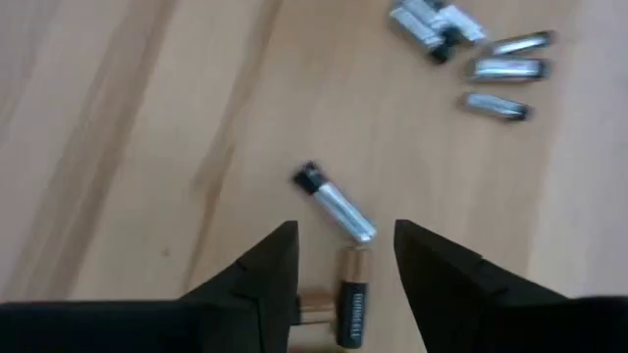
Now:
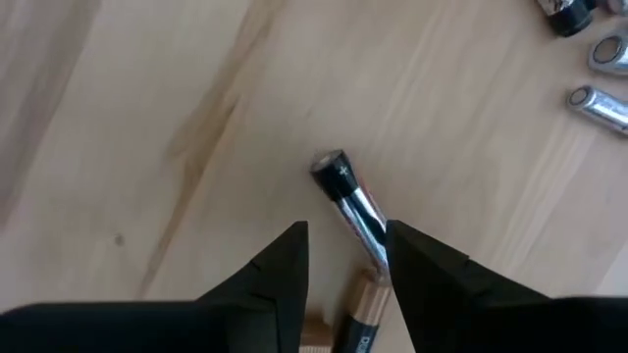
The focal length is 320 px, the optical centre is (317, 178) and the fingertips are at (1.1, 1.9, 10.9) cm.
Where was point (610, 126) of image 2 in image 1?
[495, 114]
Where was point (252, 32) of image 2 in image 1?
[239, 97]
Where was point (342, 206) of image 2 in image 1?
[316, 197]
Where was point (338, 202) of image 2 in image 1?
[313, 195]
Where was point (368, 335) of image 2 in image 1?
[360, 292]
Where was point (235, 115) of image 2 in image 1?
[236, 151]
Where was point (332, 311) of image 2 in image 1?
[330, 286]
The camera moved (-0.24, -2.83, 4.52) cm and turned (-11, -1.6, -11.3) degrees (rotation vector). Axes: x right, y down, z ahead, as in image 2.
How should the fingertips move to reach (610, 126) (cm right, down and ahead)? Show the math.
Match in image 1: (495, 114)
Lens distortion: small
Without the rotation = (495, 114) rotated by (11, 1.6, 11.3) degrees = (532, 86)
Parallax in x = 532 - 610 = -78 px
Pixels from centre = 532 - 317 = 215 px
Depth = (focal length · move right - pixels from centre · move ahead) / parallax = (320 · (-0.24) - 215 · 4.52) / (-78) = (-76.8 - 971.8) / (-78) = -1048.6 / (-78) = 13.4 cm
Right of the camera = (x - centre x) · depth / focal length = (610 - 317) · 13.4 / 320 = 12.3 cm
Down from the camera = (y - centre y) · depth / focal length = (126 - 178) · 13.4 / 320 = -2.2 cm
From the fingertips = (right, down, depth) - fingertips = (12.3, -2.2, 13.4) - (1.1, 1.9, 10.9) = (11.2, -4.1, 2.5) cm
Between the fingers? no
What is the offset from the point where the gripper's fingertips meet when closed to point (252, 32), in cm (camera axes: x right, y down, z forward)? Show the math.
Match in image 1: (239, 97)
Lens distortion: small
Without the rotation = (239, 97) rotated by (11, 1.6, 11.3) degrees = (268, 14)
Parallax in y = 14 - 32 = -18 px
Pixels from centre = 14 - 178 = -164 px
Depth = (focal length · move down - pixels from centre · move ahead) / parallax = (320 · (-2.83) - (-164) · 4.52) / (-18) = (-905.6 - (-741.28)) / (-18) = -164.32 / (-18) = 9.1 cm
Right of the camera = (x - centre x) · depth / focal length = (252 - 317) · 9.1 / 320 = -1.8 cm
Down from the camera = (y - centre y) · depth / focal length = (32 - 178) · 9.1 / 320 = -4.2 cm
From the fingertips = (right, down, depth) - fingertips = (-1.8, -4.2, 9.1) - (1.1, 1.9, 10.9) = (-2.9, -6.1, -1.8) cm
Between the fingers? no
